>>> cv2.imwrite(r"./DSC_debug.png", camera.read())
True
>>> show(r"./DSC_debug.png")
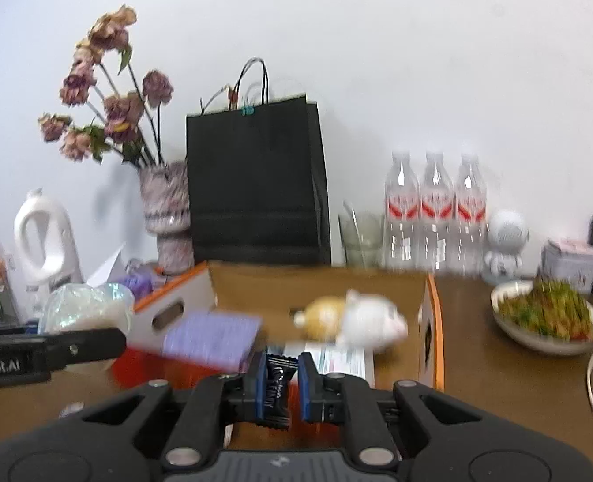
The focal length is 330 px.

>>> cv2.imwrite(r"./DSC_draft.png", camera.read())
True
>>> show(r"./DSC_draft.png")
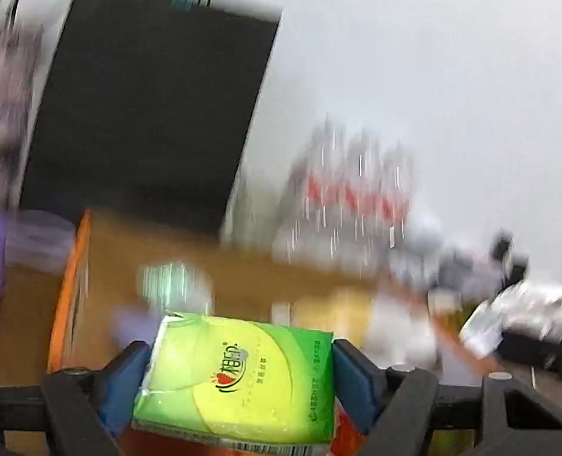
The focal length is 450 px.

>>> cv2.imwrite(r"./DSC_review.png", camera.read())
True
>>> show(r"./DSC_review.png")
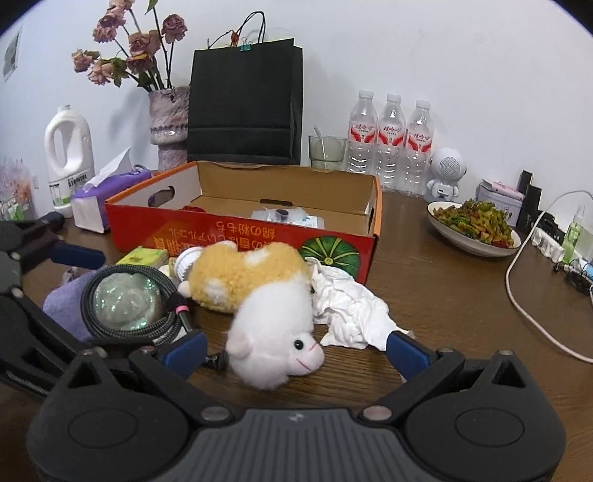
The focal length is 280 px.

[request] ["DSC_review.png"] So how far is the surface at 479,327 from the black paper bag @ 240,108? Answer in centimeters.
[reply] Just about 58.5 centimetres.
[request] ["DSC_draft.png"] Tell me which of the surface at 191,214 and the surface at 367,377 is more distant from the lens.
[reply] It would be the surface at 191,214.
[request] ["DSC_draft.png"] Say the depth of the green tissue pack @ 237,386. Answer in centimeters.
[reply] The camera is 13.6 centimetres from the green tissue pack @ 237,386.
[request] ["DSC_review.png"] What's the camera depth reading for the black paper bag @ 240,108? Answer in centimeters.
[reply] The black paper bag @ 240,108 sits about 51.8 centimetres away.
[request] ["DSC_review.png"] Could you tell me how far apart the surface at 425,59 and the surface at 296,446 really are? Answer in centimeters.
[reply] Looks like 70.4 centimetres.
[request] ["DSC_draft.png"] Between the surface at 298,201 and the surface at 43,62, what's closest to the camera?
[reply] That would be the surface at 43,62.
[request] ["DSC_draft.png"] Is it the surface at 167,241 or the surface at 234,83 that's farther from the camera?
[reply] That's the surface at 234,83.
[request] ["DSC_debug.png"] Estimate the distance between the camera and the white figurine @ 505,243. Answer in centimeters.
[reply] Roughly 50.1 centimetres.
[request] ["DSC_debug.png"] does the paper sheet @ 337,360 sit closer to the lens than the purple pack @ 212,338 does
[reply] yes
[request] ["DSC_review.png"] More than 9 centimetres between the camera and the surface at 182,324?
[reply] yes
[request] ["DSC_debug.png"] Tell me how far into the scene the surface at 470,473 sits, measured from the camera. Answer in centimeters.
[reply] About 4.2 centimetres from the camera.
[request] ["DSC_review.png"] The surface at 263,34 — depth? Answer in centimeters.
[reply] 46.3 centimetres from the camera.
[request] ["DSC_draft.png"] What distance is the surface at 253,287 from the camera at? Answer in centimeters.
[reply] Looks like 45.7 centimetres.
